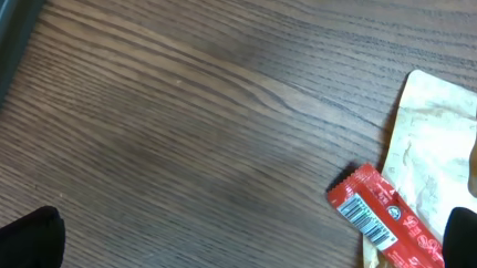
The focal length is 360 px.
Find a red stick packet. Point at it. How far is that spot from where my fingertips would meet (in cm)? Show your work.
Where the fingertips would meet: at (245, 228), depth: about 9.5 cm
Red stick packet: at (364, 198), depth: about 20.6 cm
Forward = object depth - fingertip depth = 20.6 - 9.5 = 11.1 cm
Right of the fingertips: about 6.7 cm
Down from the fingertips: about 2.2 cm
Straight-line distance = sqrt(forward^2 + right^2 + down^2) = sqrt(11.1^2 + 6.7^2 + 2.2^2) = 13.2 cm
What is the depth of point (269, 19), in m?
0.226
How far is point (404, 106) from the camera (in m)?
0.216
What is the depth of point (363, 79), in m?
0.223
